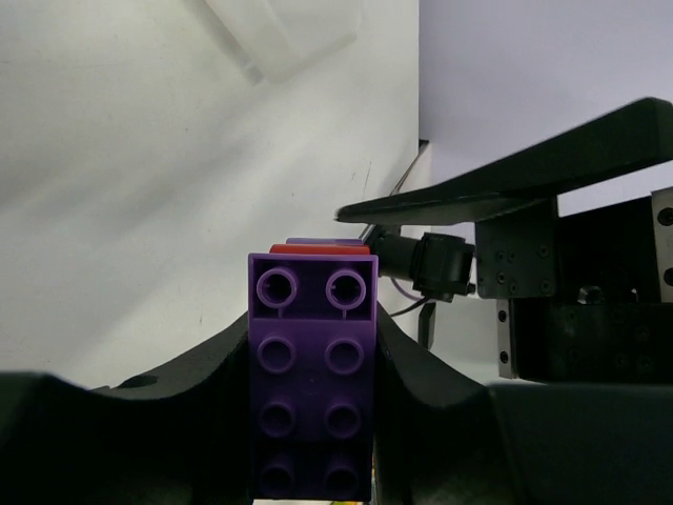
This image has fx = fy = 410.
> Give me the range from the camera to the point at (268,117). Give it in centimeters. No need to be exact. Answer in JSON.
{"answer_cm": 33}
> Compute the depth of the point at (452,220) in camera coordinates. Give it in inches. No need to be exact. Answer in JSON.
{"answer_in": 7}
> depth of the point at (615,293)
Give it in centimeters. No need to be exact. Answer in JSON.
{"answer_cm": 16}
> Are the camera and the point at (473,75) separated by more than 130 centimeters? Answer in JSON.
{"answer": false}
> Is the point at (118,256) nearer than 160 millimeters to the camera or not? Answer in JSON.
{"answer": false}
